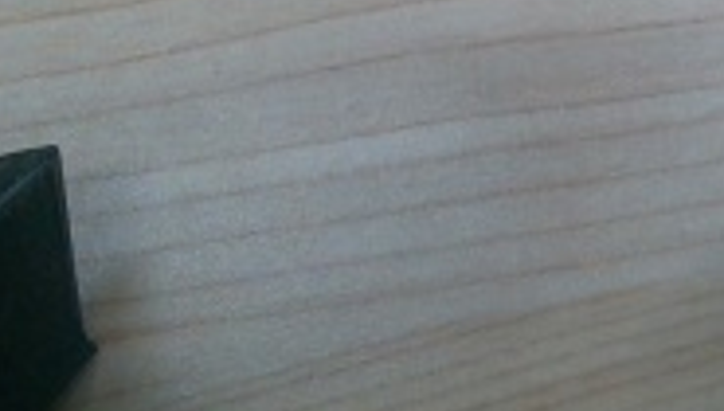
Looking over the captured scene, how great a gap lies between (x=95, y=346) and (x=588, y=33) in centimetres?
7.2

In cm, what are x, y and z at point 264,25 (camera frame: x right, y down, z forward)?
(-1.3, -2.4, 11.3)

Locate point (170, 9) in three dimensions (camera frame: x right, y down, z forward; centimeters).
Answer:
(-2.6, -2.6, 11.4)

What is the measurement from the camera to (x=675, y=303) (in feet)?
0.32

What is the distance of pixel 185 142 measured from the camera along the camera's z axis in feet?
0.35

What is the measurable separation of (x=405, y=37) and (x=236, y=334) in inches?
1.72

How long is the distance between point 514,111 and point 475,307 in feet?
0.09

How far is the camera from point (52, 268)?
0.08 metres

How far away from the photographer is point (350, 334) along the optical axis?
0.318 feet

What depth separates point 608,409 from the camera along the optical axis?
9.2cm

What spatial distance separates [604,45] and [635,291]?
33mm

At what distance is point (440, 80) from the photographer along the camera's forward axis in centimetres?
10.8

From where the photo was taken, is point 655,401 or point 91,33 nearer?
point 655,401

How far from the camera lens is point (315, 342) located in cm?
9.7

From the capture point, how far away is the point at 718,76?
10.7 cm

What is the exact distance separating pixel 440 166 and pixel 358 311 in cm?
2.1

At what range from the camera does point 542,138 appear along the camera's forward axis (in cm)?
10.5

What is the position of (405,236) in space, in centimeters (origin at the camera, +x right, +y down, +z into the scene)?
(0.5, 0.4, 10.1)

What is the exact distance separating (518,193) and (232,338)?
0.123ft
